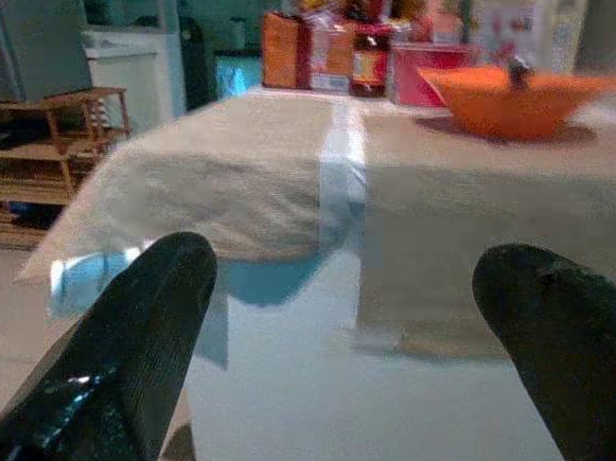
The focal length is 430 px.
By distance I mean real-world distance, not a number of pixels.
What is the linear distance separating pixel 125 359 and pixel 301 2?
835 millimetres

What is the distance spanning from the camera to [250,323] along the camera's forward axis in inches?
18.60

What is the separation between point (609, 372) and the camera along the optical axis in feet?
0.209

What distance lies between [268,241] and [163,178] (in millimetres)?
112

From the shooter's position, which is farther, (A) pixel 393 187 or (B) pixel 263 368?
(B) pixel 263 368

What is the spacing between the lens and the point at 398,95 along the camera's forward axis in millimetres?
711

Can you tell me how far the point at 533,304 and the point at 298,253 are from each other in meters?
0.330

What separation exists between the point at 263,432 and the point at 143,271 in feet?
1.747

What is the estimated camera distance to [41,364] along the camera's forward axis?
0.202 ft

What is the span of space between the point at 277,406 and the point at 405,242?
269 millimetres

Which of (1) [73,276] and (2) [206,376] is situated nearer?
(1) [73,276]

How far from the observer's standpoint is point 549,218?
0.369m

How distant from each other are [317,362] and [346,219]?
0.180 metres

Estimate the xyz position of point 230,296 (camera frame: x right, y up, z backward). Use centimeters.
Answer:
(-8.2, -7.0, -46.1)

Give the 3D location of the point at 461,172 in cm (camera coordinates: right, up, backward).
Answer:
(13.4, 5.1, -37.4)

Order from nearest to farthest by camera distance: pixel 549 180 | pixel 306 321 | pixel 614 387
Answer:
pixel 614 387 < pixel 549 180 < pixel 306 321

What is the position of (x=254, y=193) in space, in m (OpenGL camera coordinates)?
(-0.048, 0.033, -0.393)

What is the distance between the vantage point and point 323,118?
1.839 ft

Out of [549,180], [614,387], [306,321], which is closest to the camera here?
[614,387]

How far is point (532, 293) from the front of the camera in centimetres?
8.1

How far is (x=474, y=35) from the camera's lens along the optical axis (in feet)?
2.280

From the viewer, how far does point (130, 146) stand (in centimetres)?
40.8

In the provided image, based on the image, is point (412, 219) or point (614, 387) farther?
point (412, 219)
